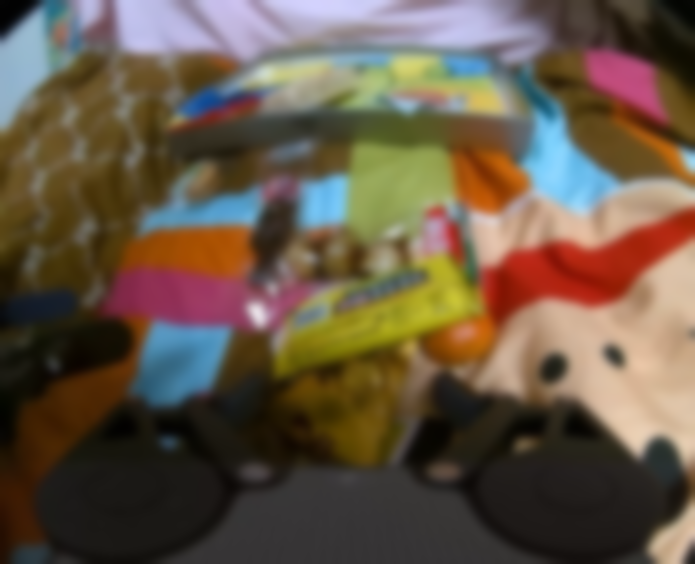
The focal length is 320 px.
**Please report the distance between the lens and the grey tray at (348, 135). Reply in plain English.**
The grey tray at (348, 135) appears at a camera distance of 23.4 cm.

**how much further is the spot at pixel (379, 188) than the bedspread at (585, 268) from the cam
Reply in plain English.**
Taking the bedspread at (585, 268) as the reference, the spot at pixel (379, 188) is farther away by 6.3 cm.

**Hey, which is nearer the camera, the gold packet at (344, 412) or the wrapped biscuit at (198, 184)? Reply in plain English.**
Out of the gold packet at (344, 412) and the wrapped biscuit at (198, 184), closest to the camera is the gold packet.

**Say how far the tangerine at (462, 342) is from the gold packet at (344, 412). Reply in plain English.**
The Euclidean distance from the tangerine at (462, 342) to the gold packet at (344, 412) measures 6.6 cm.

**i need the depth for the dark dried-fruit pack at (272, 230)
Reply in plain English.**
The z-distance from the camera to the dark dried-fruit pack at (272, 230) is 20.7 cm.

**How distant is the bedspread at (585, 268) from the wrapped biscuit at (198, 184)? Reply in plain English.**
The Euclidean distance from the wrapped biscuit at (198, 184) to the bedspread at (585, 268) measures 30.3 cm.

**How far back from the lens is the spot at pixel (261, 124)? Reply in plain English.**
The distance between the lens and the spot at pixel (261, 124) is 23.6 cm.

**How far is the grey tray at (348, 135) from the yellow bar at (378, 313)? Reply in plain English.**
Going straight from the grey tray at (348, 135) to the yellow bar at (378, 313) covers 16.1 cm.

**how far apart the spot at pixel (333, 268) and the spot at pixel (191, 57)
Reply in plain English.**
The spot at pixel (191, 57) lies at a distance from the spot at pixel (333, 268) of about 37.0 cm.

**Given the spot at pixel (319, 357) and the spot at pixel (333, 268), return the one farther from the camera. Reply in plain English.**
Comparing the spot at pixel (333, 268) and the spot at pixel (319, 357), the more distant object is the spot at pixel (333, 268).

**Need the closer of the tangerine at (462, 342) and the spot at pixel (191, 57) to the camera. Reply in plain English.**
In the depth comparison of the tangerine at (462, 342) and the spot at pixel (191, 57), the closer one is the tangerine at (462, 342).

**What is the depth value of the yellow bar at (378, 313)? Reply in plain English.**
The depth of the yellow bar at (378, 313) is 15.4 cm.

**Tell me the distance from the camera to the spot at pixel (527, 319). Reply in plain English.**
Along the camera's viewing axis, the spot at pixel (527, 319) is 14.6 cm out.

